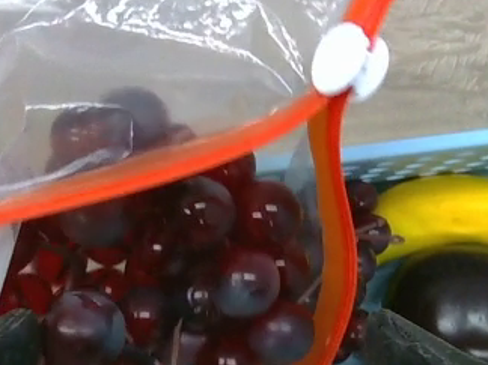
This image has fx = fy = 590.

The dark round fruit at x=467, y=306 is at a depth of 232 millimetres.
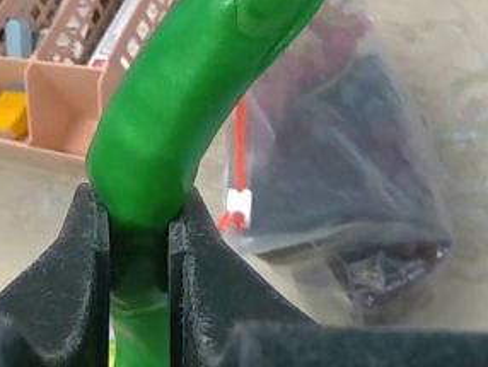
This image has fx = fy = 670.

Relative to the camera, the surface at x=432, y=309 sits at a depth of 459 millimetres.
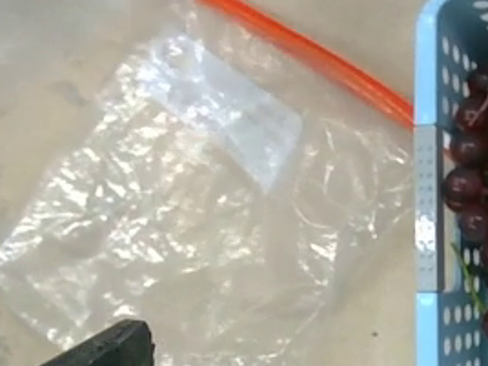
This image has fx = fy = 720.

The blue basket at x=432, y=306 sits 321 millimetres from the camera.
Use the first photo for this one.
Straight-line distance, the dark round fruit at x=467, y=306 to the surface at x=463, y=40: 137 millimetres.
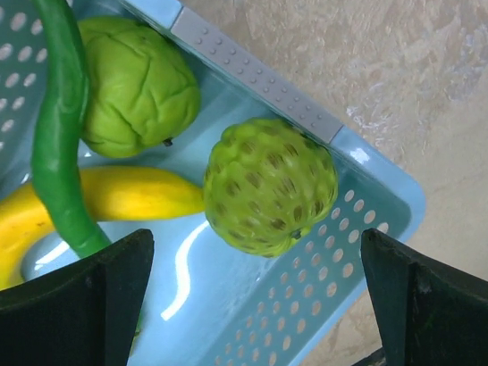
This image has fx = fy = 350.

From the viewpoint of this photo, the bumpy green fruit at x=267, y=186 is 163 millimetres away.
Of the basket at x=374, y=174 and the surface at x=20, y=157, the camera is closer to the basket at x=374, y=174.
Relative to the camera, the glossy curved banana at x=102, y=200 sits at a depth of 202 millimetres.
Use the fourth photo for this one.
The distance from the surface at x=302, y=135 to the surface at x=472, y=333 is 121 millimetres.
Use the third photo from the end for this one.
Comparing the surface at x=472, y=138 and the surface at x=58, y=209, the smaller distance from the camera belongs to the surface at x=472, y=138.
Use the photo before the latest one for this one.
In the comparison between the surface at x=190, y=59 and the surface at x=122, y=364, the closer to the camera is the surface at x=122, y=364.
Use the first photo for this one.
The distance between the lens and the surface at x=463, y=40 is 302 millimetres.
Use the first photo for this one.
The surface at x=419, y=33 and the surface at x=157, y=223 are 194 millimetres apart.
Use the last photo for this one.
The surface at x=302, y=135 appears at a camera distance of 176 millimetres.
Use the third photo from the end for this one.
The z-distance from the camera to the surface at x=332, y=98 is 402 millimetres.
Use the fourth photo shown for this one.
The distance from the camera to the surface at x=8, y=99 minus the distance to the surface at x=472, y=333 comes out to 116 millimetres.
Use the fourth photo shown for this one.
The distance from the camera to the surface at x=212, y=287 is 264 millimetres.
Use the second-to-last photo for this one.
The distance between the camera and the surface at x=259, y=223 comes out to 471 millimetres.
